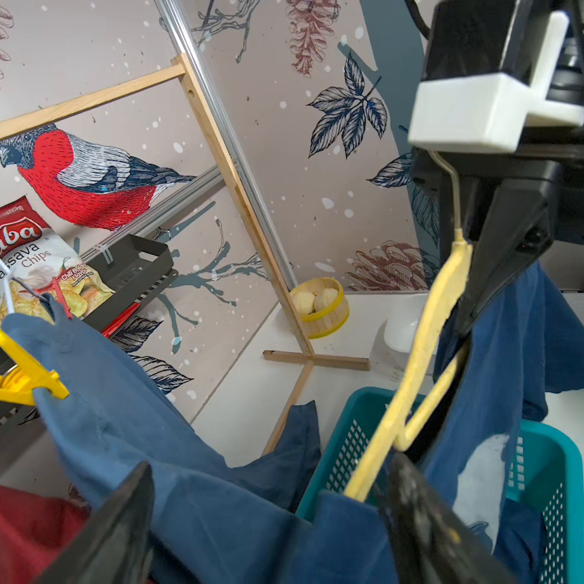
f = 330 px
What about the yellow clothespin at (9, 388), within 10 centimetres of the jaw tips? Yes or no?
no
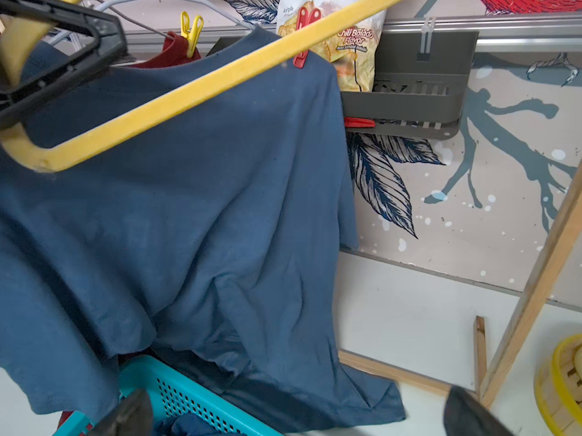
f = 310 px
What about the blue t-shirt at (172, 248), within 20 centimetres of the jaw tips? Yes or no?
no
